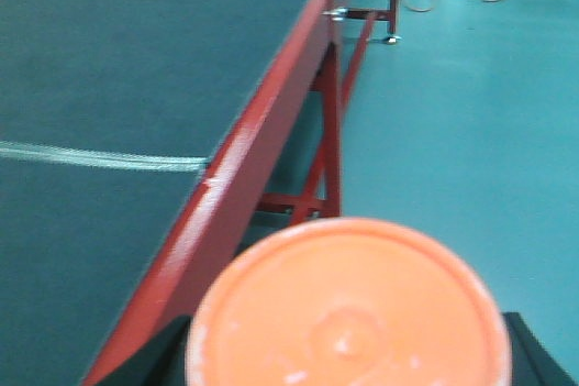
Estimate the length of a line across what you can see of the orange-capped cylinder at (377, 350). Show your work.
Physical size ≈ 5.4 cm
Edges: (187, 350), (509, 350)
Size in pixels = 509 - 187 = 322 px
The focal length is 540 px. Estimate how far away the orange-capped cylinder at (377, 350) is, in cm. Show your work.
Depth = focal length * physical size / size in pixels = 540 * 5.4 / 322 = 9.1 cm
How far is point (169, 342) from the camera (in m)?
0.11
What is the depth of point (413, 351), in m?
0.09
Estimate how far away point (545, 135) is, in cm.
197.1
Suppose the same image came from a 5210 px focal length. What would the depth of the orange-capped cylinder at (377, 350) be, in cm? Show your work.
Depth = focal length * physical size / size in pixels = 5210 * 5.4 / 322 = 87.4 cm
